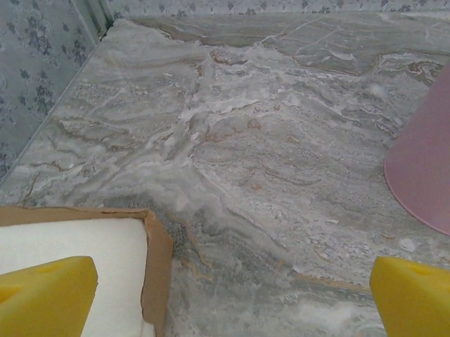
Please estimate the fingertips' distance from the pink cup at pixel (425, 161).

roughly 6.6 in

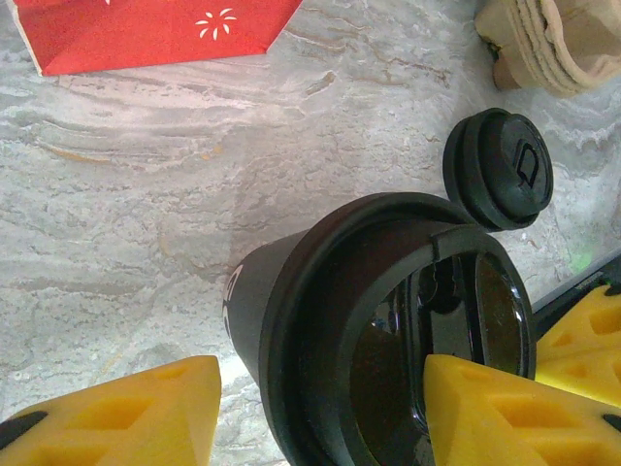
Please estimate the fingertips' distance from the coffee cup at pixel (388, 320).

roughly 0.9 in

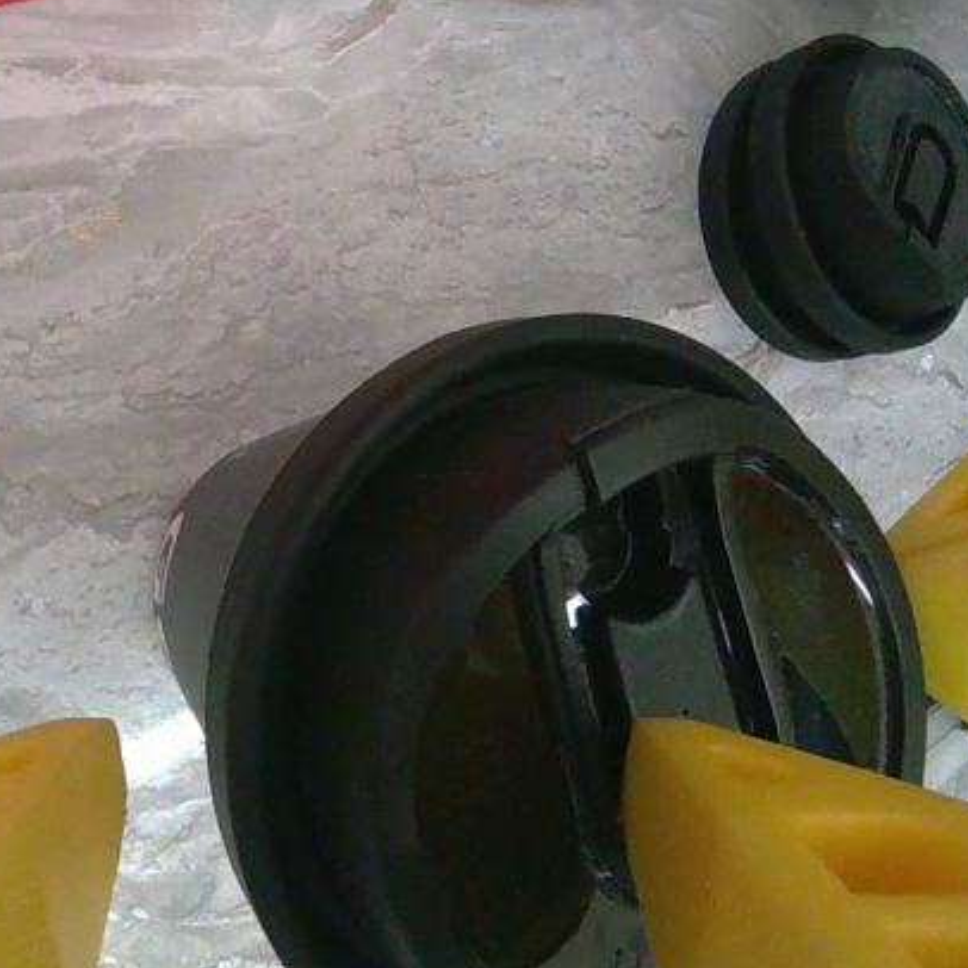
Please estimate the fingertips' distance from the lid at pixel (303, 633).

roughly 0.6 in

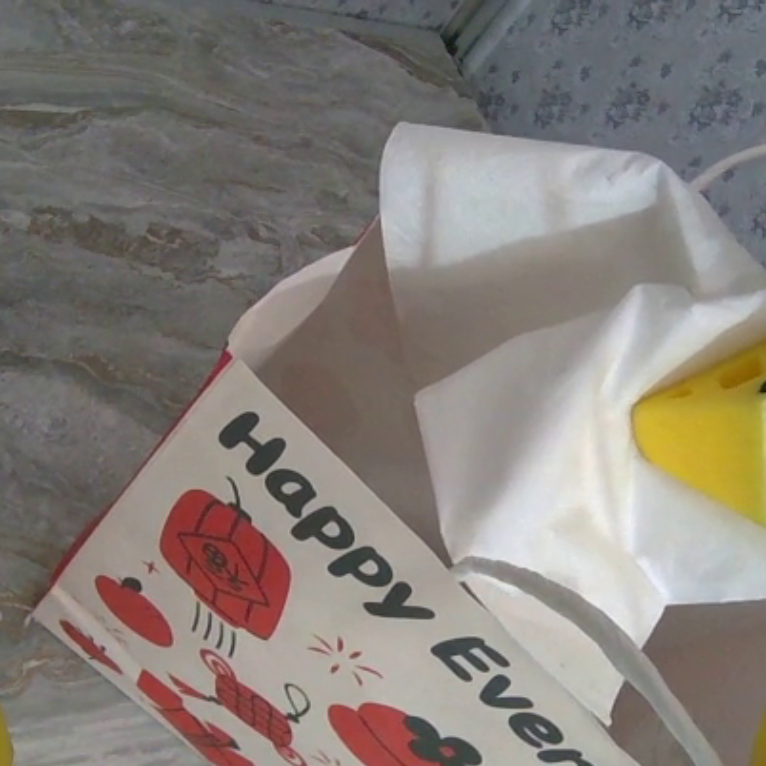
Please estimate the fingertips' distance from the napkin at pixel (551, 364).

roughly 4.5 in

